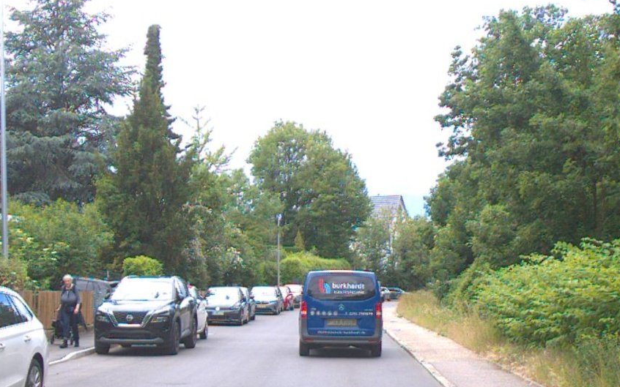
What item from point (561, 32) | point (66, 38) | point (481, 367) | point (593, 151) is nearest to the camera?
point (481, 367)

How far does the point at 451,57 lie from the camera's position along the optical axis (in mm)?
63211

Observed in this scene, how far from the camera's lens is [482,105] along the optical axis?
3851 centimetres

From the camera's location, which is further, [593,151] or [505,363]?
[593,151]

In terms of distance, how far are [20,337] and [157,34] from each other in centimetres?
5759

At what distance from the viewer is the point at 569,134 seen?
115 ft

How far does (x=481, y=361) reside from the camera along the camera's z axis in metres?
23.9

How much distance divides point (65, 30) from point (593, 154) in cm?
3688

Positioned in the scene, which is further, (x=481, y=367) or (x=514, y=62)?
(x=514, y=62)

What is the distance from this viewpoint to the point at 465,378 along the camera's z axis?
64.4 ft

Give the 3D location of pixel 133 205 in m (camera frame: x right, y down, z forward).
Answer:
(-7.18, 0.47, 48.56)

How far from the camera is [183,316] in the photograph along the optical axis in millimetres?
27035

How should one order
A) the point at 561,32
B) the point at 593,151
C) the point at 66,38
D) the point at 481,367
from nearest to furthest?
the point at 481,367 < the point at 593,151 < the point at 561,32 < the point at 66,38

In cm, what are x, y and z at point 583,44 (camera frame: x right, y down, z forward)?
(867, -449, 3766)

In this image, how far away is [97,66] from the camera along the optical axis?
62.0 m

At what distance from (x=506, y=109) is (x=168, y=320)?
1561cm

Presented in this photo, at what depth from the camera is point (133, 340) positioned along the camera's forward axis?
25971 millimetres

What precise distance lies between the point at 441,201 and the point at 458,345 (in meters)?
40.6

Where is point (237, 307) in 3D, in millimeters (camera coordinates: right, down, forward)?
(-2796, 4200, 45610)

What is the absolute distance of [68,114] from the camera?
207ft

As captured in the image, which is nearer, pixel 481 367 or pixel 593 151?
pixel 481 367

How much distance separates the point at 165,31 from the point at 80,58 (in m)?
9.33

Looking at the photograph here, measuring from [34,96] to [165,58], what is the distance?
9700mm
